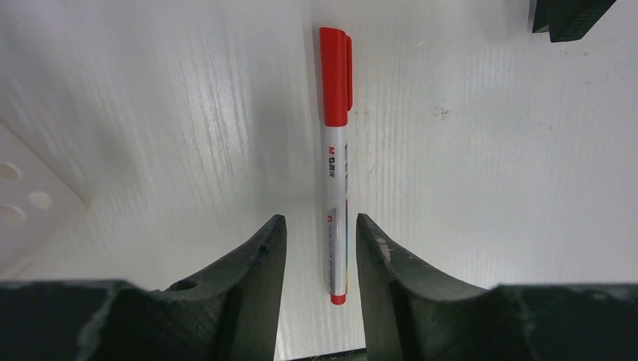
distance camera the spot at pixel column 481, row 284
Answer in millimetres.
200 mm

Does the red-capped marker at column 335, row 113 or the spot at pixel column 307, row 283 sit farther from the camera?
The spot at pixel column 307, row 283

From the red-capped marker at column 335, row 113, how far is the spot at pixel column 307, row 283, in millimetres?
97 mm

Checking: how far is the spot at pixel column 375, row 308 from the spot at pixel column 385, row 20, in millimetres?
121 mm

